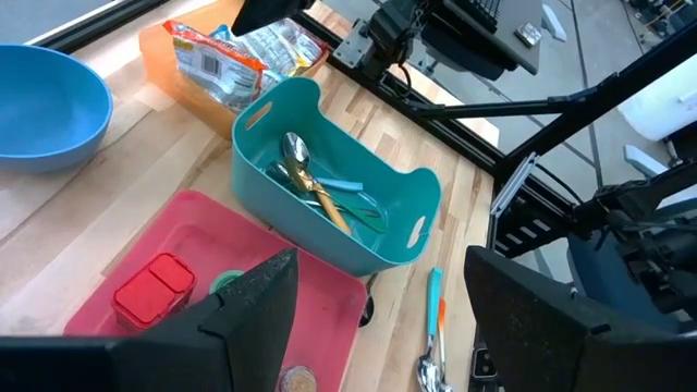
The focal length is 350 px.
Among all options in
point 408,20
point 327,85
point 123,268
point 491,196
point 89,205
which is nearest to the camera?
point 123,268

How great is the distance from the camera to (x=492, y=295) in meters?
0.089

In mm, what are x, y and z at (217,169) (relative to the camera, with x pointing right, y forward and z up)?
(-190, 498, 43)

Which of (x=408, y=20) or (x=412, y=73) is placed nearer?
(x=408, y=20)

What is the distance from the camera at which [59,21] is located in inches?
18.99

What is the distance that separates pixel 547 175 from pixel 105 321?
0.944 metres

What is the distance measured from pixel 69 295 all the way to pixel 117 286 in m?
0.071

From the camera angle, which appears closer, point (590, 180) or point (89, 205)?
point (89, 205)

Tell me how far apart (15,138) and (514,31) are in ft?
4.095

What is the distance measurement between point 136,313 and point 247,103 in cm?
30.5

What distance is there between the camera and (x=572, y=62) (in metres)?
3.670

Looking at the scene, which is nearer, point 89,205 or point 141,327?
point 141,327

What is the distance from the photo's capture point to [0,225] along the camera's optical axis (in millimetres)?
359

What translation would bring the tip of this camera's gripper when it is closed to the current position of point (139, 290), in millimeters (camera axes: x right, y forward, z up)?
(-200, 205, -62)

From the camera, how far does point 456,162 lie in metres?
0.766

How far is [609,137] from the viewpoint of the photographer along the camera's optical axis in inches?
138.44

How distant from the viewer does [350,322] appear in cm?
43.8

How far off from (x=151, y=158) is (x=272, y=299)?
1.518 feet

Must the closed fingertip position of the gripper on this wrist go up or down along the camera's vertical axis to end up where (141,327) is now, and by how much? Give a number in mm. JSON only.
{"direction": "down", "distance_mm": 92}

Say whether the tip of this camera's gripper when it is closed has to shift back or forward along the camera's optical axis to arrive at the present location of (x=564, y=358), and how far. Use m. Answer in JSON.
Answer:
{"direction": "back", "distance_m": 0.045}

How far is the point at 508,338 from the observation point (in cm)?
8.3

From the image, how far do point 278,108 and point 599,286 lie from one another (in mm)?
1481

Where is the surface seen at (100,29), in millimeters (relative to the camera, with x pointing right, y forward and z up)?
(-366, 509, 247)

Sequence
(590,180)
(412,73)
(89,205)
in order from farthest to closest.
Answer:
(590,180)
(412,73)
(89,205)

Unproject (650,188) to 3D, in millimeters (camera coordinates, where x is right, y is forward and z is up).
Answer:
(598, 697, 21)

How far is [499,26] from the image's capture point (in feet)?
3.533

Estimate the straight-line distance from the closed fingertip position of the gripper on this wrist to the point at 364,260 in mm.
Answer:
319
